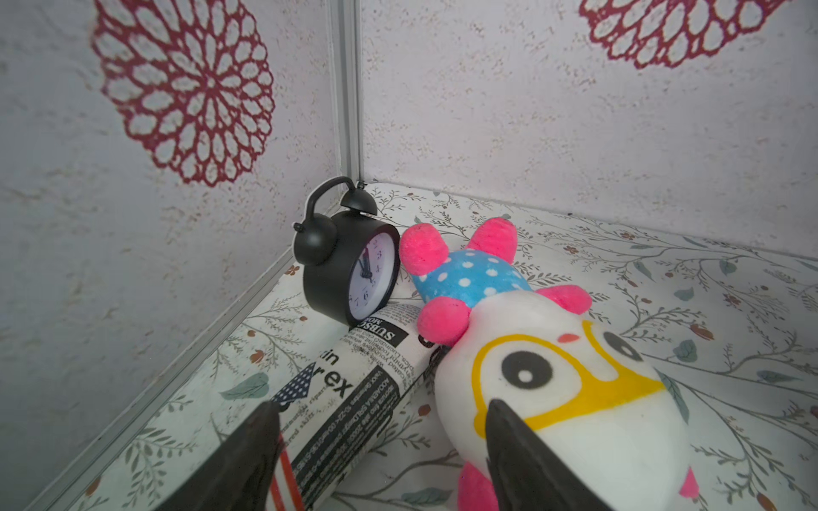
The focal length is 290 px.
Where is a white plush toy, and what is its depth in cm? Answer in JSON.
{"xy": [552, 388], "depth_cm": 13.1}
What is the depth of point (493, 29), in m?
0.38
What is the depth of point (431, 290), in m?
0.22
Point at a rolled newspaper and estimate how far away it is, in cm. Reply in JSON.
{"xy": [350, 388], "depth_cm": 17.4}
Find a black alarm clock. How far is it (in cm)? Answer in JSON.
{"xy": [350, 269], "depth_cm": 21.0}
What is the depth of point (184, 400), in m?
0.20
